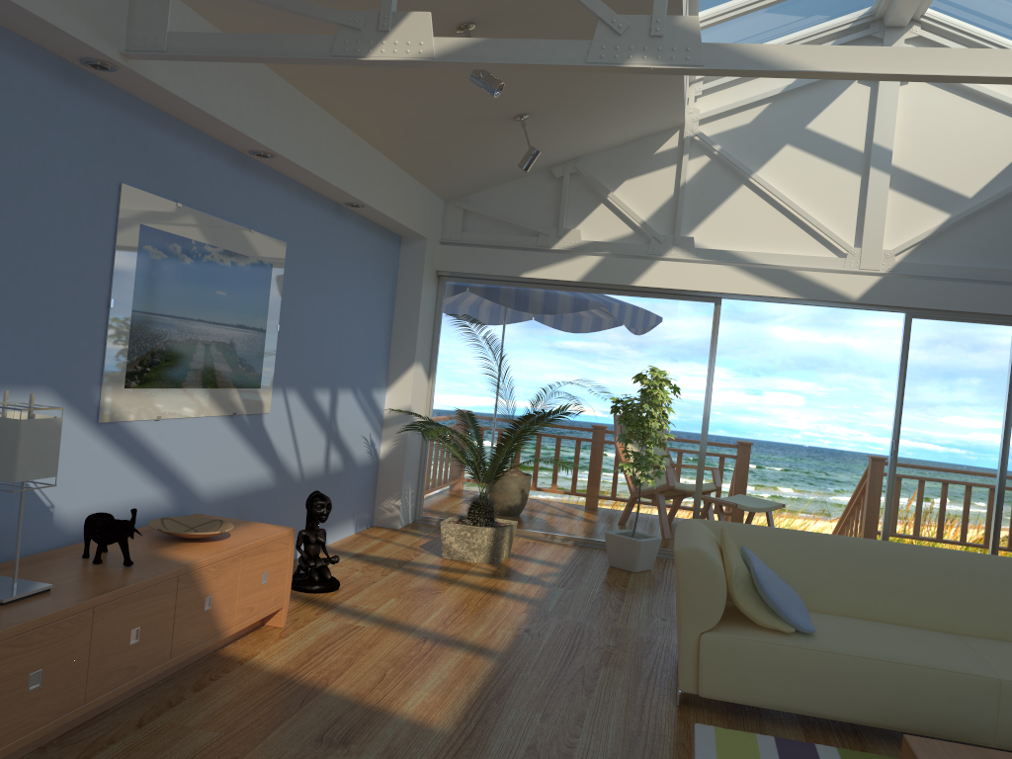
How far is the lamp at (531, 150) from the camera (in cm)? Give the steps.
Edges: (522, 113), (528, 172)
Actual size ≈ 37.4 cm
Size in the image = √((528 − 522)² + (172 − 113)²) = 59 px
Focal length ≈ 880 px
Distance = focal length × actual size ÷ size in the image = 880 × 37.4 ÷ 59 = 557.8 cm
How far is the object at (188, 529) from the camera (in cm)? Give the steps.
Edges: (148, 526), (234, 526)
Actual size ≈ 35.5 cm
Size in the image = 234 − 148 = 86 px
Distance = focal length × actual size ÷ size in the image = 880 × 35.5 ÷ 86 = 363.3 cm
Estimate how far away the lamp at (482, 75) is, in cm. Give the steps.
Edges: (459, 24), (495, 98)
Actual size ≈ 39.2 cm
Size in the image = √((495 − 459)² + (98 − 24)²) = 82 px
Distance = focal length × actual size ÷ size in the image = 880 × 39.2 ÷ 82 = 420.7 cm
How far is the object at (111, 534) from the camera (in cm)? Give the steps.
Edges: (84, 535), (140, 535)
Actual size ≈ 19.9 cm
Size in the image = 140 − 84 = 56 px
Distance = focal length × actual size ÷ size in the image = 880 × 19.9 ÷ 56 = 312.7 cm
